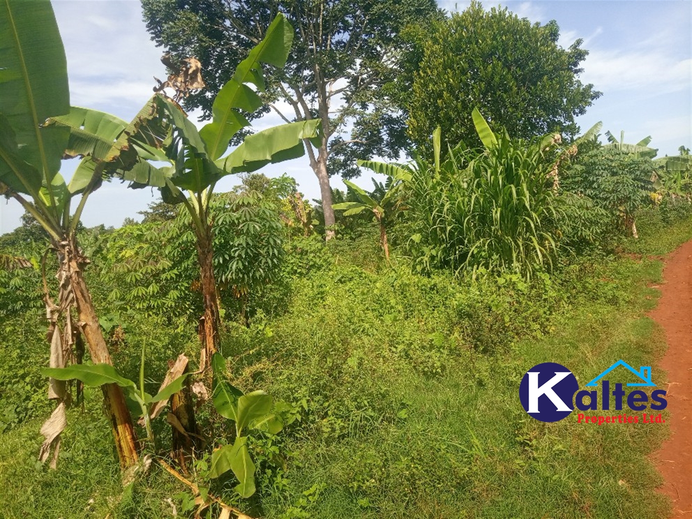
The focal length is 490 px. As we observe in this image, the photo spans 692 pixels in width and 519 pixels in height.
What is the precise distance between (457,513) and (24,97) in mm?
3700

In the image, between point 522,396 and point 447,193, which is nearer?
point 522,396

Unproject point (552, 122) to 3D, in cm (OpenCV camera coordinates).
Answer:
(542, -359, 1274)

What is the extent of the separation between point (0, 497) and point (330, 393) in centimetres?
243

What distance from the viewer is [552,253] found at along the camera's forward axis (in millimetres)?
7500

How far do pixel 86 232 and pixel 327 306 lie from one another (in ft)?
28.3

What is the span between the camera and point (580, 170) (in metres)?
10.8

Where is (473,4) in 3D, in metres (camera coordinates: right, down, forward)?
(3.22, -6.44, 12.27)

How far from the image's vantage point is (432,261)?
7.91 meters

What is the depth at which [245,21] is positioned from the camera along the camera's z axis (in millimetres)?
14875

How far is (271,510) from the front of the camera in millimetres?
3154

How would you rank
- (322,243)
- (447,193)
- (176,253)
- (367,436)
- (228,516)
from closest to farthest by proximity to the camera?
(228,516), (367,436), (176,253), (447,193), (322,243)

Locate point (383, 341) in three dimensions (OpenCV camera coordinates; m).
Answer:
(0.42, 0.90, 5.37)

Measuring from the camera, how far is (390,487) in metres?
3.18

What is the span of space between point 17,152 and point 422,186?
6416 millimetres

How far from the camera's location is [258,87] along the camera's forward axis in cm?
392

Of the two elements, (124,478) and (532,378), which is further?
(532,378)

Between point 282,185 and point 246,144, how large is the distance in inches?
153

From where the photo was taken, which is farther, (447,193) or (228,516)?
(447,193)

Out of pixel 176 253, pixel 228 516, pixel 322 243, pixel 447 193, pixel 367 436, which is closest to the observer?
pixel 228 516

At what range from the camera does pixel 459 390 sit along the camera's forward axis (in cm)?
449

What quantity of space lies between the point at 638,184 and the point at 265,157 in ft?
30.8

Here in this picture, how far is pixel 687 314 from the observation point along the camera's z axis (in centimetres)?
614
